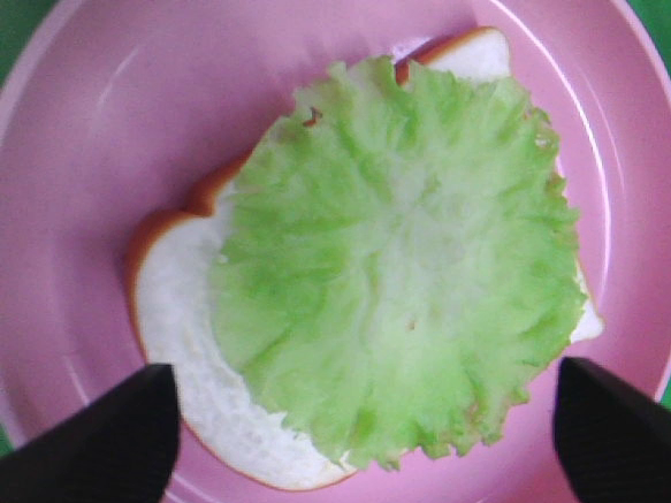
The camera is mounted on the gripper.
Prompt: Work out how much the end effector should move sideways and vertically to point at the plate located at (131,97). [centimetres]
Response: left 5.9, then up 5.7

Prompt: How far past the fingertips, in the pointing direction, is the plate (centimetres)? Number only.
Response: 5.1

